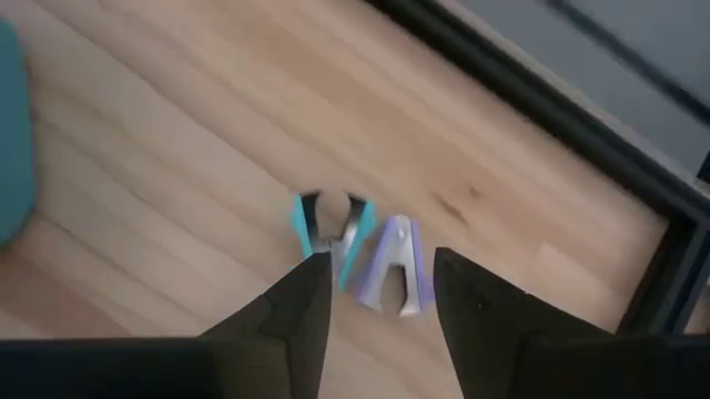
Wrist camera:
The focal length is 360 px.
Prompt: Sweeping the gripper from the image's left edge toward its right edge, which object does it meet first, the purple staple remover at (397,253) or the black frame rail at (669,289)?
Response: the purple staple remover

Prompt: To slide the purple staple remover at (397,253) until it touches the black frame rail at (669,289), which way, left or right, must the purple staple remover at (397,253) be pushed as seen in the image?
Response: right

